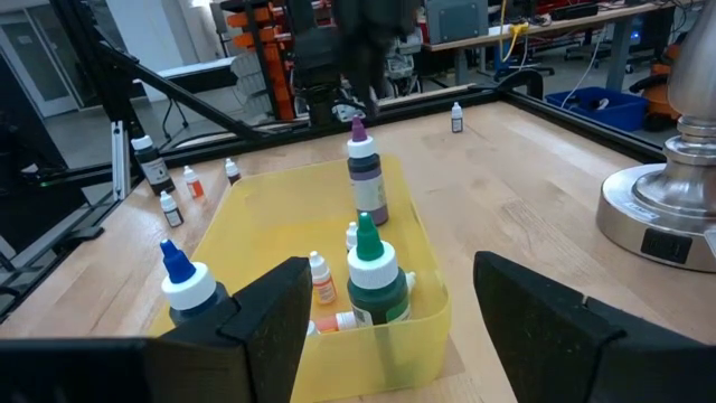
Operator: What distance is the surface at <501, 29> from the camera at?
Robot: About 2.02 metres.
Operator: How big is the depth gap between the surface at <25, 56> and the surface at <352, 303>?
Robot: 4.02 metres behind.
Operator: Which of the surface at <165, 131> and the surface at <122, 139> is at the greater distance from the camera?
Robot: The surface at <165, 131> is farther.
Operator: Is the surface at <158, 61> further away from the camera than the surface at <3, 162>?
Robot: yes
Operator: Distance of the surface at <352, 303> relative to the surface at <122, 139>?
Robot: About 0.60 metres apart.
